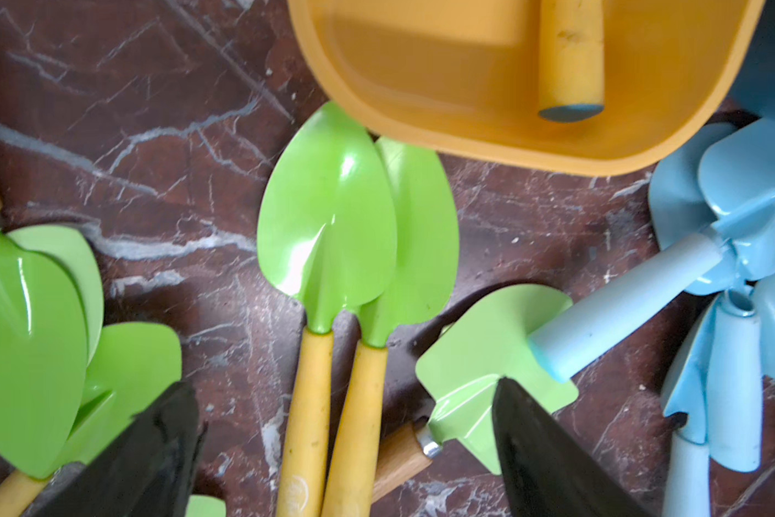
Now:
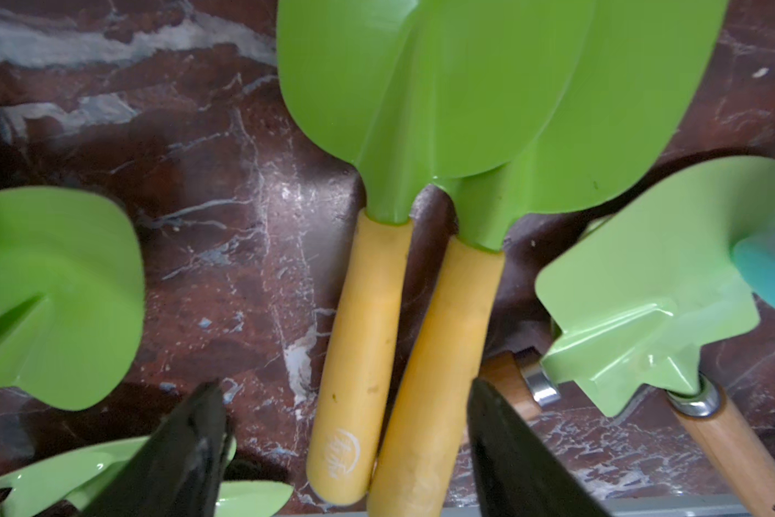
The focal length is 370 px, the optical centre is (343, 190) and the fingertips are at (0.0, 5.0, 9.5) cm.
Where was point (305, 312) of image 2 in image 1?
[275, 397]
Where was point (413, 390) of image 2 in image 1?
[340, 441]
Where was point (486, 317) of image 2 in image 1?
[379, 390]
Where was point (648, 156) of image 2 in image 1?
[451, 289]
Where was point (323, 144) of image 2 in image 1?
[281, 289]
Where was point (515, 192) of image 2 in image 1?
[388, 312]
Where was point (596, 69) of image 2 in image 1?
[412, 248]
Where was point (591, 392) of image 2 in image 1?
[469, 446]
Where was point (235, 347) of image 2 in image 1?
[228, 427]
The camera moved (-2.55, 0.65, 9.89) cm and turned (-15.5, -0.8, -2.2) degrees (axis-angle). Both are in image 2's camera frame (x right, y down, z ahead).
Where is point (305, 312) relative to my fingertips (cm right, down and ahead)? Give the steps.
Same point in image 1: (275, 397)
Lens distortion: small, but non-square pixels can throw off triangulation
Estimated depth ≈ 13.9 cm
Right of the camera ≈ -1.4 cm
Down from the camera ≈ 4.3 cm
From the fingertips = (right, down, depth) - fingertips = (-1.4, 4.3, 13.9) - (0.0, 5.0, 9.5) = (-1.4, -0.7, 4.4) cm
Would closing now pinch that exact spot? no
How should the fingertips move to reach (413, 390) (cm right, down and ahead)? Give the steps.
Same point in image 1: (340, 441)
Lens distortion: small
Without the rotation = (340, 441) rotated by (15.5, 0.8, 2.2) degrees = (339, 315)
Parallax in y = 315 - 390 = -75 px
Pixels from centre = 315 - 190 = 125 px
Depth = (focal length · move down - pixels from centre · move ahead) / parallax = (370 · 0.65 - 125 · 9.89) / (-75) = (240.5 - 1236.25) / (-75) = -995.75 / (-75) = 13.3 cm
Right of the camera ≈ 2.5 cm
Down from the camera ≈ 6.7 cm
From the fingertips = (right, down, depth) - fingertips = (2.5, 6.7, 13.3) - (0.0, 5.0, 9.5) = (2.5, 1.7, 3.8) cm
Would closing now pinch that exact spot? no
